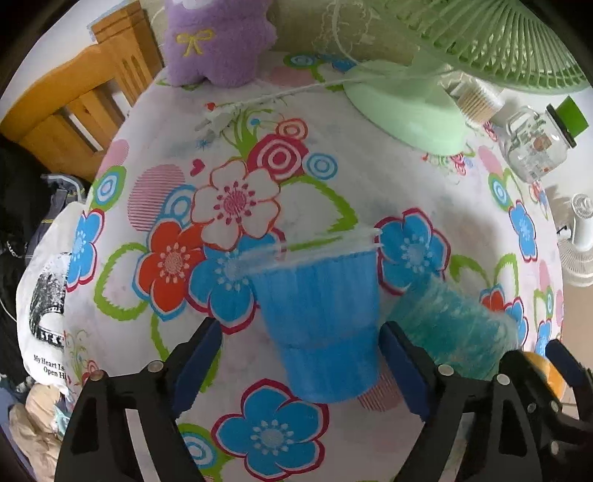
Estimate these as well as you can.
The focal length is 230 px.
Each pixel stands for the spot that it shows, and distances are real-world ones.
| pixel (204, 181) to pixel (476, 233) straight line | 0.260 meters. |
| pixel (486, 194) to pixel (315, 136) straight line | 0.211 meters. |
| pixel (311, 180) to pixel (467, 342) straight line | 0.159 meters. |
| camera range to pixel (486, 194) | 0.195 meters. |
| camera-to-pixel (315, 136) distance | 0.186 meters. |
